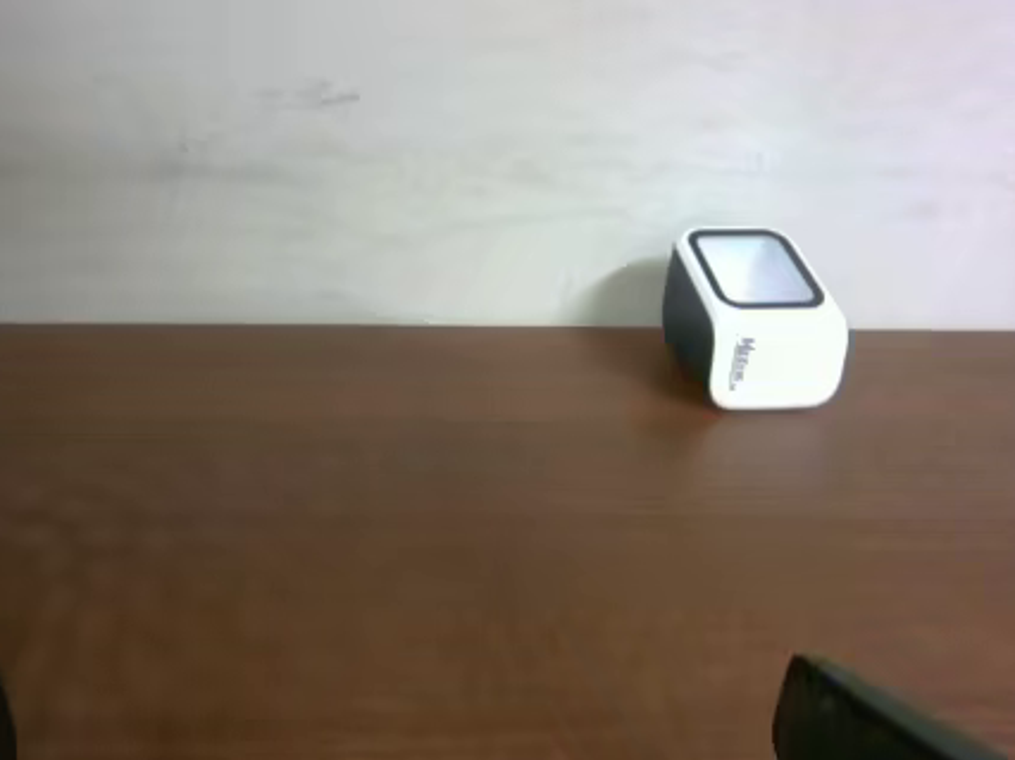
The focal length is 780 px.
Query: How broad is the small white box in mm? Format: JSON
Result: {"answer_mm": 117}
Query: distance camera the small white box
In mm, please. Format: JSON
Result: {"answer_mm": 486}
